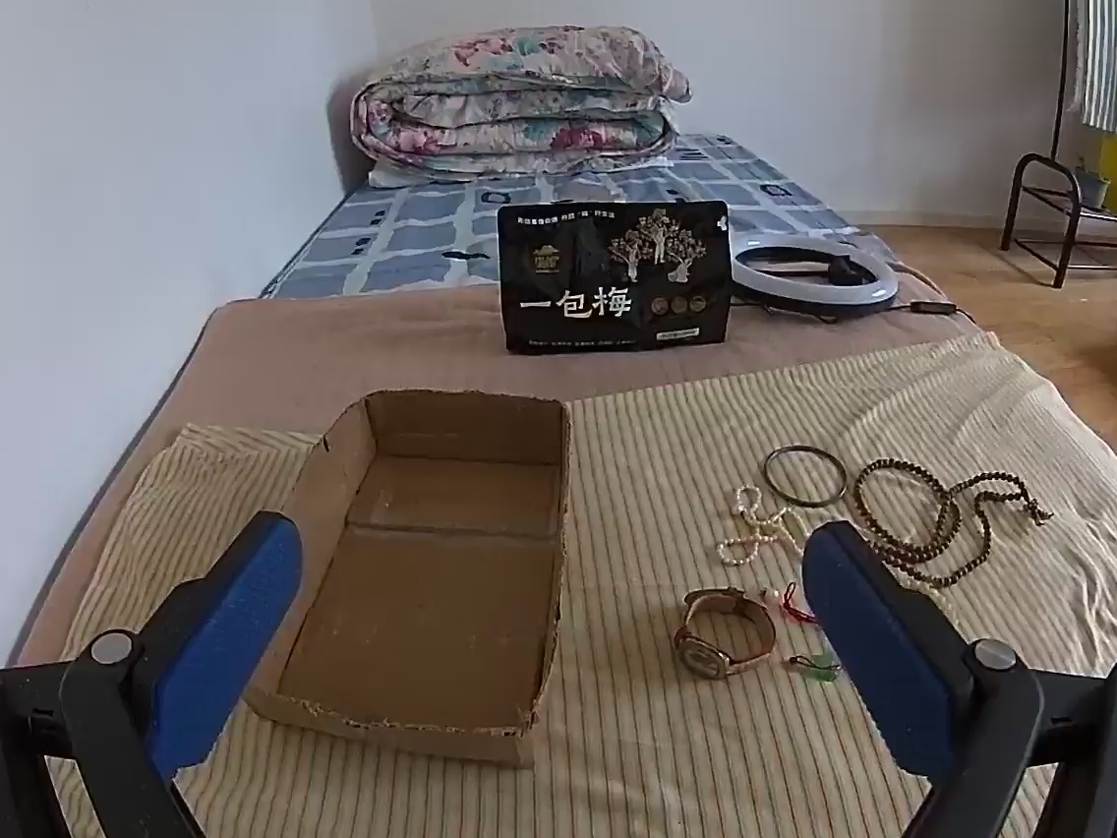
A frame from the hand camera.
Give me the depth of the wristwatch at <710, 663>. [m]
0.305 m.
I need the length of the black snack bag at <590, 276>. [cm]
23.5 cm.
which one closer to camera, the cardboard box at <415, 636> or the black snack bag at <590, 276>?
The cardboard box.
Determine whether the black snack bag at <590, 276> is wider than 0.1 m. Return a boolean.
True
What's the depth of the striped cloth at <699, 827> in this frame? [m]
0.227 m.
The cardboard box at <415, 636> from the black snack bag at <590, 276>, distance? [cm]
38.8 cm.
